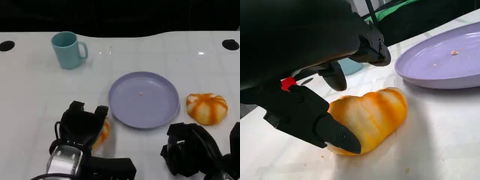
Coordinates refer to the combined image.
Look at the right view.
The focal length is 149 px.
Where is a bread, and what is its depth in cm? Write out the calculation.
Location: (369, 118)
Endpoints: (361, 96), (372, 150)
Apparent span = sqrt((372 - 361)^2 + (150 - 96)^2) = 55 px
Actual span: about 5.4 cm
Distance = focal length * actual span / apparent span = 149 * 5.4 / 55 = 14.6 cm
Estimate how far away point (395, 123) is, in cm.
14.8
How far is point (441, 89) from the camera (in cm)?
18.4
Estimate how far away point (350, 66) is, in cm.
39.3
